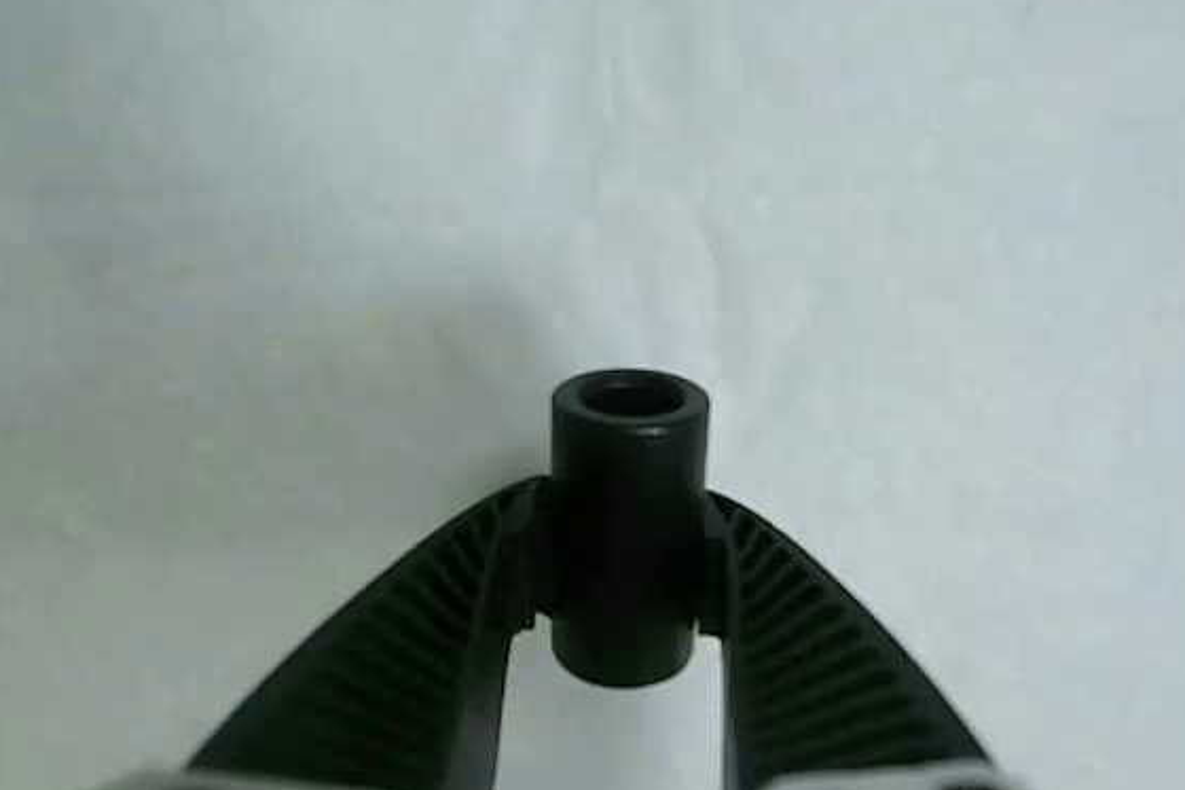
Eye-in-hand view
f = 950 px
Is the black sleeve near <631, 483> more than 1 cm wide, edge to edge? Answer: Yes
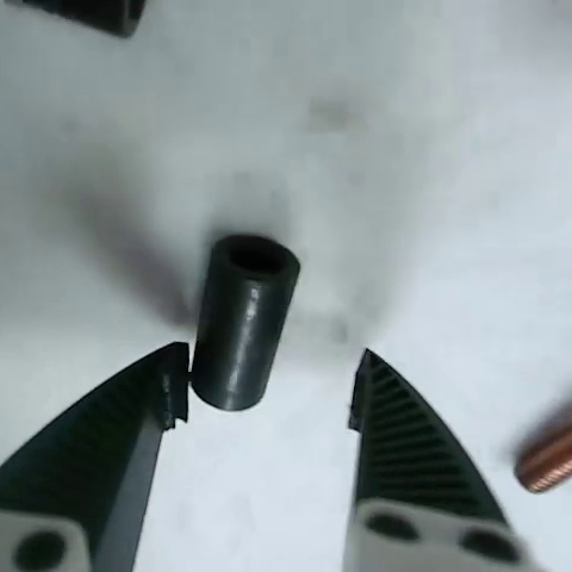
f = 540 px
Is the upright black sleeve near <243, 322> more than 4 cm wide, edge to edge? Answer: No
